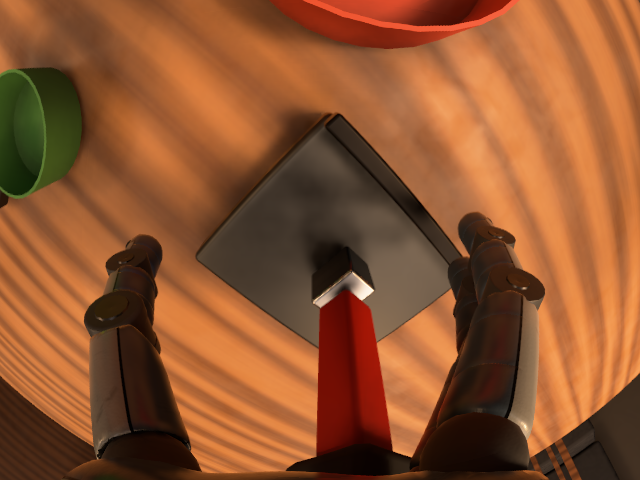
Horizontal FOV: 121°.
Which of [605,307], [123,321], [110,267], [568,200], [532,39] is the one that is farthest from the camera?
[605,307]

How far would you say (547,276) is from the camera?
222 mm

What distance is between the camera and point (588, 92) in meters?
0.15

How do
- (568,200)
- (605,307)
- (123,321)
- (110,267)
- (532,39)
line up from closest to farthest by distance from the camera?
1. (123,321)
2. (110,267)
3. (532,39)
4. (568,200)
5. (605,307)

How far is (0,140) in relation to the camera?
13.1cm

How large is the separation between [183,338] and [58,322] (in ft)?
0.55

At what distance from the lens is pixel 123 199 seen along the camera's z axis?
182 millimetres

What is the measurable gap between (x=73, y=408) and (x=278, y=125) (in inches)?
21.33

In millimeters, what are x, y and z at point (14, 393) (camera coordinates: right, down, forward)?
(-1654, 831, 876)

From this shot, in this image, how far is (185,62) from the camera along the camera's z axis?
0.14 metres

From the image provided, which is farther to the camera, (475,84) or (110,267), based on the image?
(475,84)

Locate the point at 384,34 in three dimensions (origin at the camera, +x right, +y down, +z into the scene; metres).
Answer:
(0.028, -0.090, 0.109)

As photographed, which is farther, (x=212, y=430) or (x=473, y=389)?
(x=212, y=430)

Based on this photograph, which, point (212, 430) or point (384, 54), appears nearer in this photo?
point (384, 54)

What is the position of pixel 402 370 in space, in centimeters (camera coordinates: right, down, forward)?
(7.9, 12.5, 26.4)

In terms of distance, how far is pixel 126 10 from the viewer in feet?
0.41

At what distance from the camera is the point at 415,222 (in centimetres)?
15.2

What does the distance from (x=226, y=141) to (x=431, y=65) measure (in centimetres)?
13.1

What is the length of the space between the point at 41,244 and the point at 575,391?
754 millimetres

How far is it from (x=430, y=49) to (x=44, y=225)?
0.32 meters

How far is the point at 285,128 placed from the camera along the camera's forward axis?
16.7 centimetres

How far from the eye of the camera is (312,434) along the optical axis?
31.8 cm

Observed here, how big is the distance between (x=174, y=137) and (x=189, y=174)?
0.03 m
